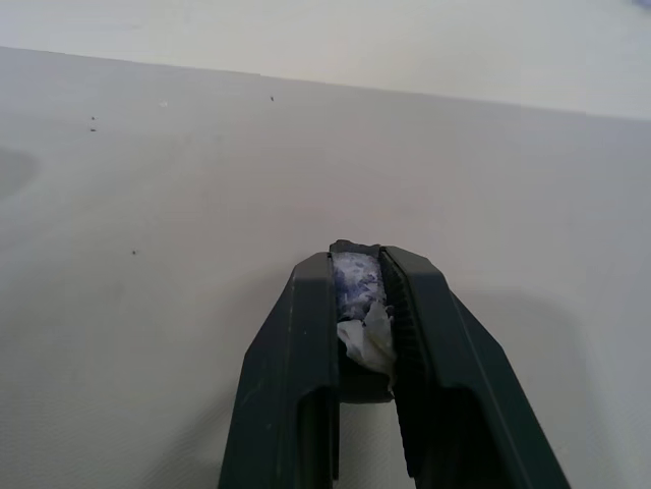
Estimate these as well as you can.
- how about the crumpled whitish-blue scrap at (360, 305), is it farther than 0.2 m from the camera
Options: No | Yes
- No
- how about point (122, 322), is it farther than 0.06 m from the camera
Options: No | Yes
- Yes
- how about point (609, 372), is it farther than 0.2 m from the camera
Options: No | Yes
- No
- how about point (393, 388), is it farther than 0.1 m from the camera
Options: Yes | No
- No
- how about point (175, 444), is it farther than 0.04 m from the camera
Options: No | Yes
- Yes
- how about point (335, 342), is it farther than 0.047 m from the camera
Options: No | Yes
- Yes
